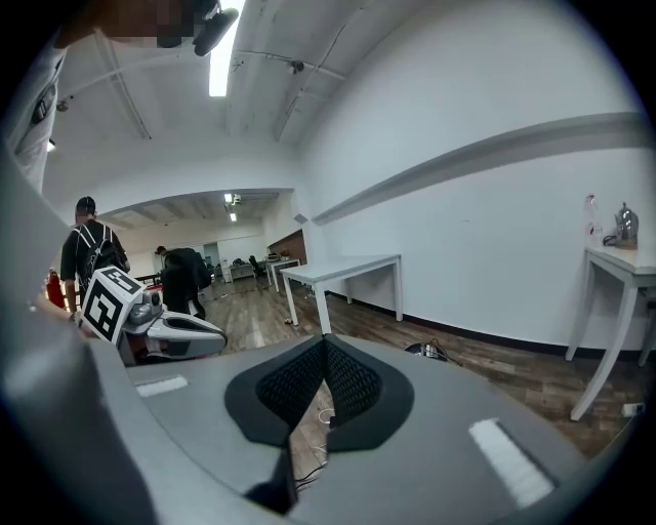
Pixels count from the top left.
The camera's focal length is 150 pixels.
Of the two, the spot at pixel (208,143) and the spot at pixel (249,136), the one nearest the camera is the spot at pixel (208,143).
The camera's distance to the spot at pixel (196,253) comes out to 1.32 metres.
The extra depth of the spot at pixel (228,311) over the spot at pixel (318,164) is 0.58 metres.
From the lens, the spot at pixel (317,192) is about 2.43 metres away.
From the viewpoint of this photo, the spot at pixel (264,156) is 2.48 metres away.
